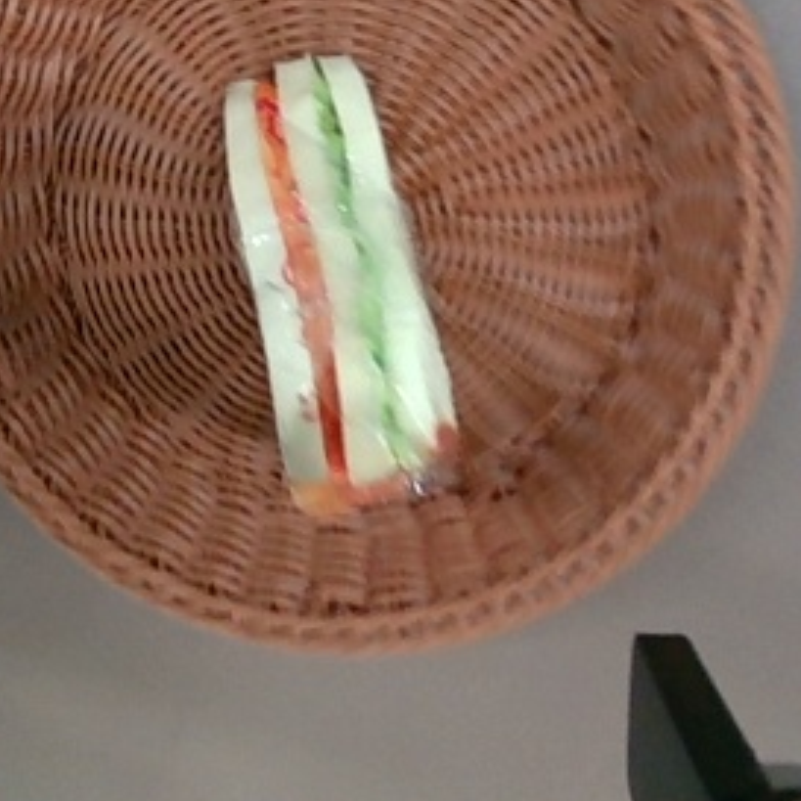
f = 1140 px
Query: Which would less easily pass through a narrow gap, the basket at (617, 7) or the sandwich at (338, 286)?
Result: The basket.
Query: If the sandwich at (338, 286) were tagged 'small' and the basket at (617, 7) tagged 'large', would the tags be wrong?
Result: No.
